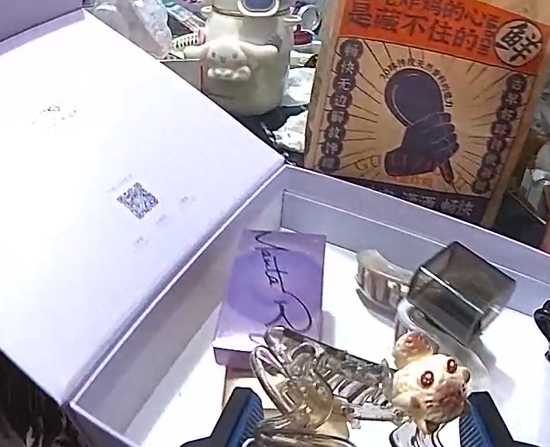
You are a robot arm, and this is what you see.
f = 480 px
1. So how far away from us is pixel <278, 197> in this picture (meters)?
About 0.340 m.
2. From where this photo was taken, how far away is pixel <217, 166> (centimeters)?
About 30.2 cm.
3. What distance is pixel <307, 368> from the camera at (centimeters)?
About 10.2 cm.
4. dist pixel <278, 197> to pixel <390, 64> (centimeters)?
About 12.0 cm.
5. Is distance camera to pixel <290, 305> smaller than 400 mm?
Yes.
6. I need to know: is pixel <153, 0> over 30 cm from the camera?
Yes.
